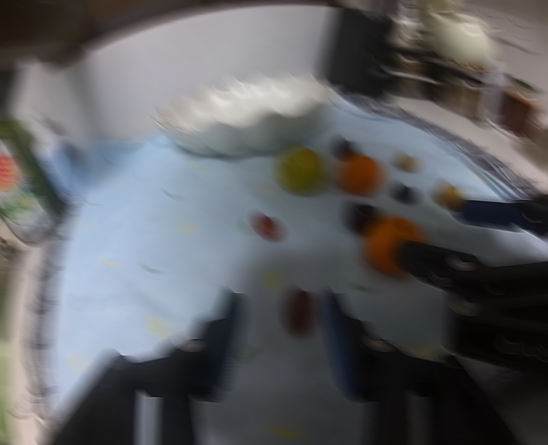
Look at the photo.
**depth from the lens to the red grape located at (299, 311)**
Approx. 6.0 inches

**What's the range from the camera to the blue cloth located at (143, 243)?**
Approx. 9.2 inches

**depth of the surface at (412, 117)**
Approx. 15.9 inches

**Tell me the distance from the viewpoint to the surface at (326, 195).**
Approx. 9.8 inches

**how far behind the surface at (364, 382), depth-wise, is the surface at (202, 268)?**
Approx. 5.5 inches

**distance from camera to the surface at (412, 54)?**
Approx. 17.2 inches

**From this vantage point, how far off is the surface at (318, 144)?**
Approx. 13.0 inches

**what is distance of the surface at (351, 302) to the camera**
Approx. 6.3 inches

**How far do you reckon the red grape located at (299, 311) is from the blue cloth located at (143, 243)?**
Approx. 6.9 inches

